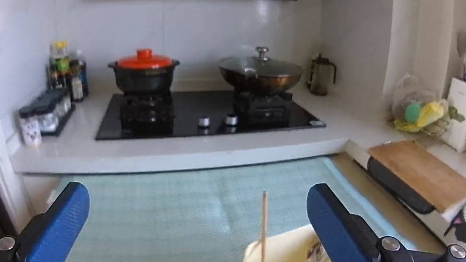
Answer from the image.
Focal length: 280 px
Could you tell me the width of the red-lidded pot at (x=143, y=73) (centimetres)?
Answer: Approximately 20.0 cm
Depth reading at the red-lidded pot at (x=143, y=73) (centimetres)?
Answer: Approximately 86.4 cm
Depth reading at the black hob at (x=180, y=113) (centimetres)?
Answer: Approximately 95.8 cm
